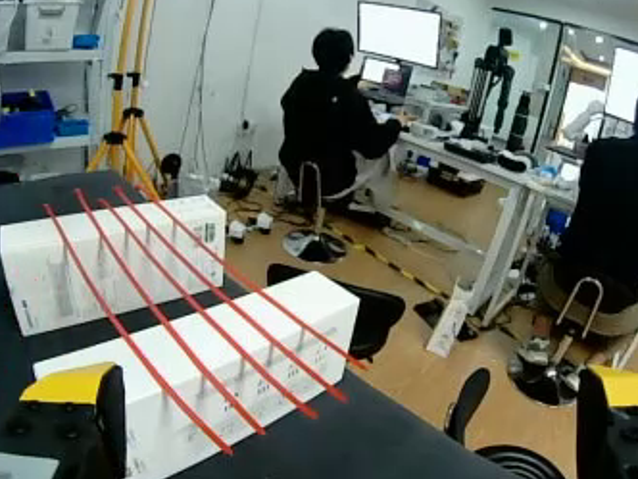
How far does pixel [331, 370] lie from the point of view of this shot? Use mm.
391 millimeters
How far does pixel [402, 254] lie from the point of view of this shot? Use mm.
2427 millimeters
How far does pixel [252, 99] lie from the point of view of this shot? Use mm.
2948 millimeters
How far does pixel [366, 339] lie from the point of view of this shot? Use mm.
930 millimeters
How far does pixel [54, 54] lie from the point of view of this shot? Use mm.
1371 millimeters
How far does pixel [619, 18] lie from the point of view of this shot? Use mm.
3630 millimeters
